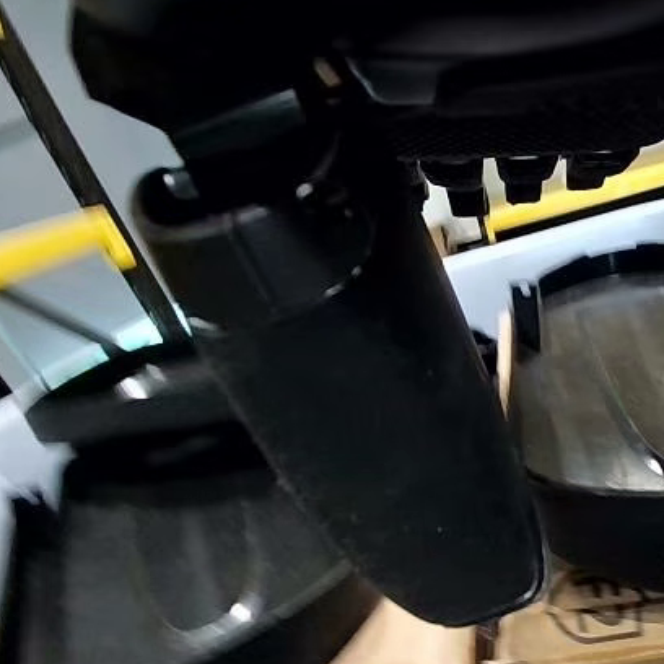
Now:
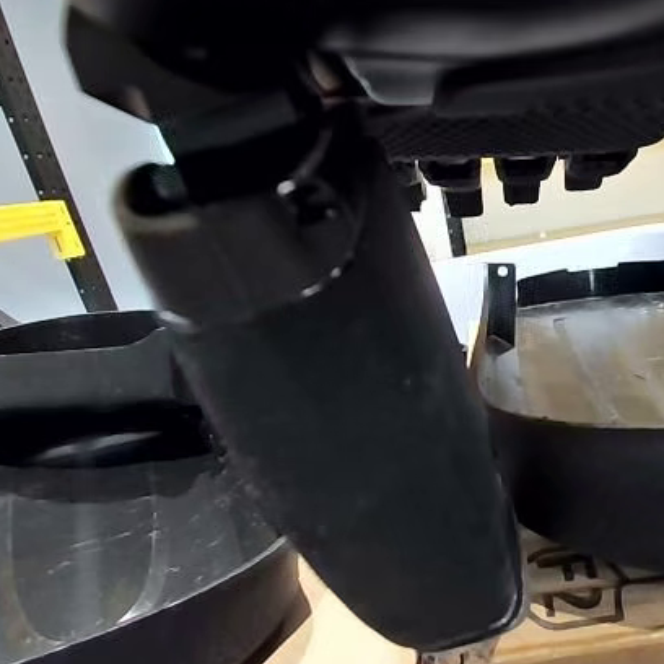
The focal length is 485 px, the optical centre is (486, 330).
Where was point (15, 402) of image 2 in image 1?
[125, 430]
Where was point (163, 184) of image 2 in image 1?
on the gripper
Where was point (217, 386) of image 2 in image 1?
on the gripper
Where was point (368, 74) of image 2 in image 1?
on the gripper
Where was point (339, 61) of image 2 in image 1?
on the gripper
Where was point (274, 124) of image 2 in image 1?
on the gripper
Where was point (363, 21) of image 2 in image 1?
on the gripper
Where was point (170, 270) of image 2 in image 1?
on the gripper
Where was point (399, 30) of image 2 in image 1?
on the gripper
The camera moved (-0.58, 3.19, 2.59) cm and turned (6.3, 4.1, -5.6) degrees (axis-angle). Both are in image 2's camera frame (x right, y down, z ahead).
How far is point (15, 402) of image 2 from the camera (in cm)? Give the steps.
Same point in image 1: (125, 430)
Lens distortion: small
With the camera's turn undone = (125, 430) rotated by (-6.3, -4.1, 5.6) degrees = (46, 454)
Disparity in y = 454 - 402 = 52 px
Pixels from centre = 454 - 330 = 124 px
Depth = (focal length * move down - pixels from centre * move ahead) / disparity = (485 * 3.19 - 124 * 2.59) / 52 = (1547.15 - 321.16) / 52 = 1225.99 / 52 = 23.6 cm
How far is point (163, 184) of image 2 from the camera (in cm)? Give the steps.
Same point in image 1: it moves with the camera, so can't triangulate
Estimated depth: about 5.4 cm
